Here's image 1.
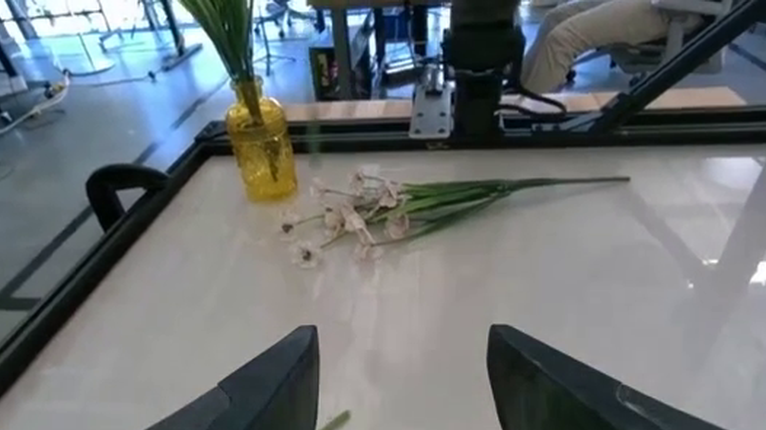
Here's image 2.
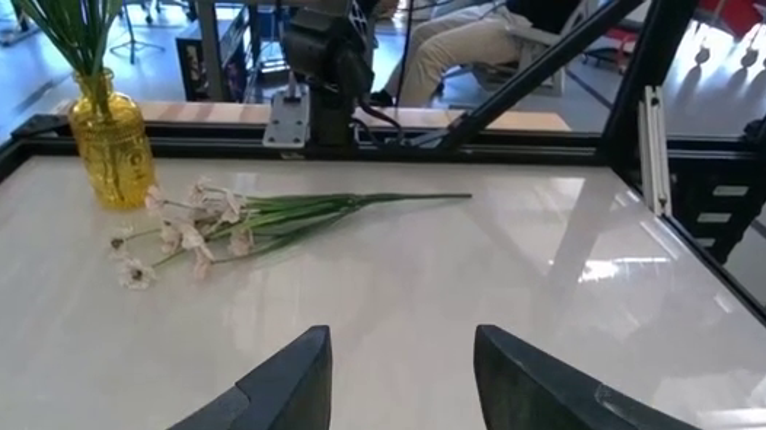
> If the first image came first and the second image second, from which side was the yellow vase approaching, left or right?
right
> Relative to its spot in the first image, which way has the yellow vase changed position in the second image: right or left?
left
